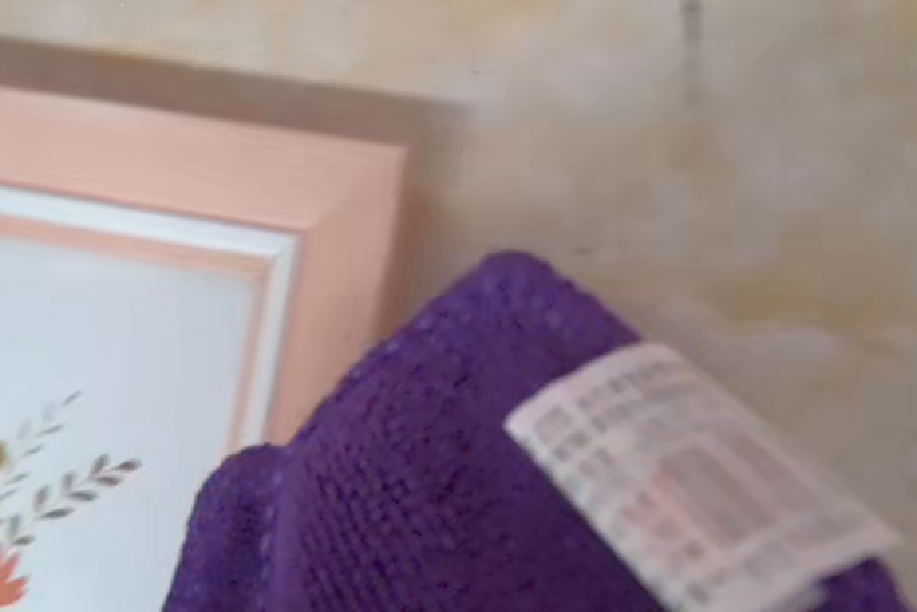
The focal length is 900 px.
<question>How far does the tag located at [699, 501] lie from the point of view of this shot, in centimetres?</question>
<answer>7 centimetres.</answer>
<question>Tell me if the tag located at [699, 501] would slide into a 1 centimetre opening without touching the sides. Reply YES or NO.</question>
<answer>NO.</answer>
